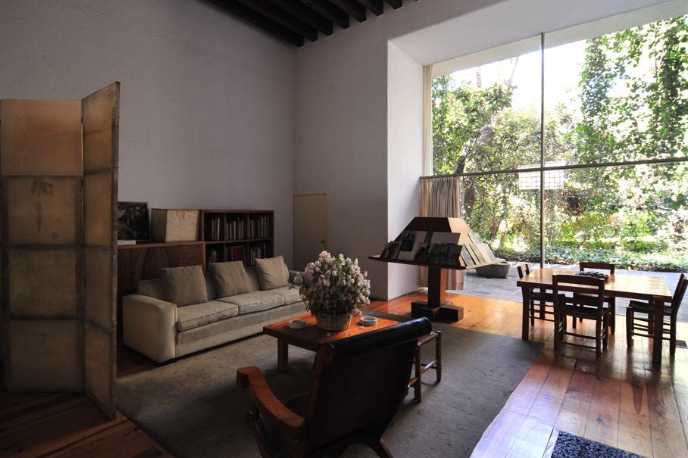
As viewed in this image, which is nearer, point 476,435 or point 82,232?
point 476,435

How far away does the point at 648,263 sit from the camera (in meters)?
5.78

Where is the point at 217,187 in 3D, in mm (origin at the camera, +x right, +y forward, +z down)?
(-2199, 6343, -724)

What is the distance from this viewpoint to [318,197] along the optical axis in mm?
7402

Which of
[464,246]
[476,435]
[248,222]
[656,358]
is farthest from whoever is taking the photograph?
[248,222]

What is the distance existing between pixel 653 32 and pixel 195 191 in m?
7.43

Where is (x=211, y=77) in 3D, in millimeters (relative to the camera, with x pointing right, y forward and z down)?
(-2274, 6226, -2591)

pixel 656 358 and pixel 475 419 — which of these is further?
pixel 656 358

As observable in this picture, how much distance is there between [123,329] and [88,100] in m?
2.52

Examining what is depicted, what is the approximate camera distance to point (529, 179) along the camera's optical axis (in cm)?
640

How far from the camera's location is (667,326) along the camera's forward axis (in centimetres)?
522

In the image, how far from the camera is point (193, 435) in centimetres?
256

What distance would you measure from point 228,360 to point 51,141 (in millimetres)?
2615

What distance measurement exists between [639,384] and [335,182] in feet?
17.3

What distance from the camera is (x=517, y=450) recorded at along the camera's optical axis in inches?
95.2

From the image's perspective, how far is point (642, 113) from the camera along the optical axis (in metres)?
5.52

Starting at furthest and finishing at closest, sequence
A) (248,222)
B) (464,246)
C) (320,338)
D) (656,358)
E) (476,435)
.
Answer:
(248,222)
(464,246)
(656,358)
(320,338)
(476,435)

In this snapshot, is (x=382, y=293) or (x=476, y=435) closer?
(x=476, y=435)

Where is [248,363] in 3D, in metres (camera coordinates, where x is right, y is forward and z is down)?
(-0.98, 3.80, 1.38)

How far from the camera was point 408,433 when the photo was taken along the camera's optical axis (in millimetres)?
2600

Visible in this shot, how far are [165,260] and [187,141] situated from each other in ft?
6.69

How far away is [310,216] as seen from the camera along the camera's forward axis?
7535 mm

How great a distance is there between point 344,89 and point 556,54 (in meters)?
3.65
